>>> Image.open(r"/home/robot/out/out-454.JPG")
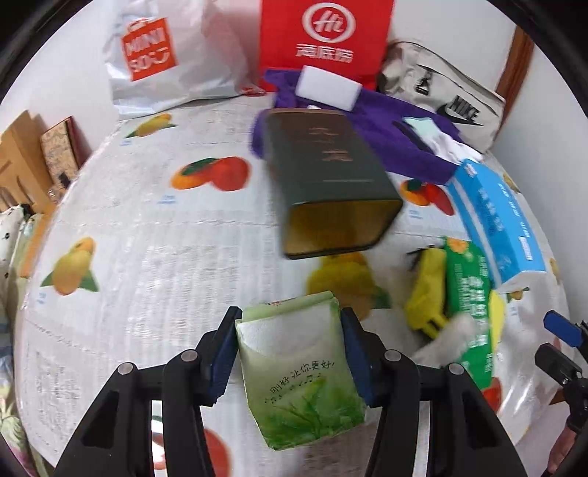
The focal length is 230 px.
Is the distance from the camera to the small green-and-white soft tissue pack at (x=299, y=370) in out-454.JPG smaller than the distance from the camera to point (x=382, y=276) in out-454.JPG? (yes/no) yes
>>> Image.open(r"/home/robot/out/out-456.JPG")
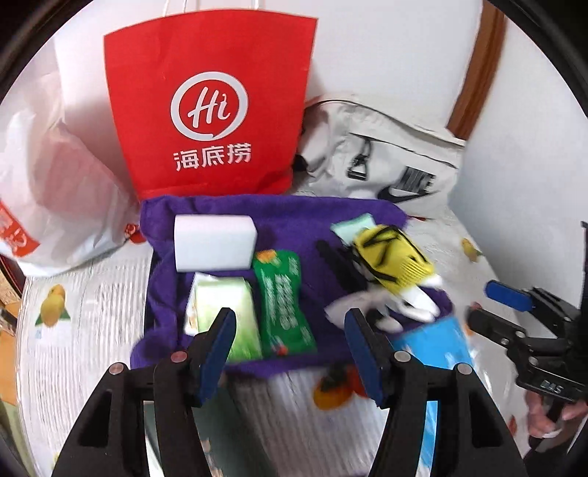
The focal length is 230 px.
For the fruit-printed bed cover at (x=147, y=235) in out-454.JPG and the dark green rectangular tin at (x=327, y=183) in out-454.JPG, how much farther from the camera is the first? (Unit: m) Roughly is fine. about 0.04m
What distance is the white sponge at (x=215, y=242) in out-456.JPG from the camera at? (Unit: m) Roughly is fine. about 0.21m
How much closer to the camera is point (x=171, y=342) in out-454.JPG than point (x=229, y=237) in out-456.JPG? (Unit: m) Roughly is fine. 0.09m
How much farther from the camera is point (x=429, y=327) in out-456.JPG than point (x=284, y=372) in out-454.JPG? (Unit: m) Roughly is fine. 0.10m
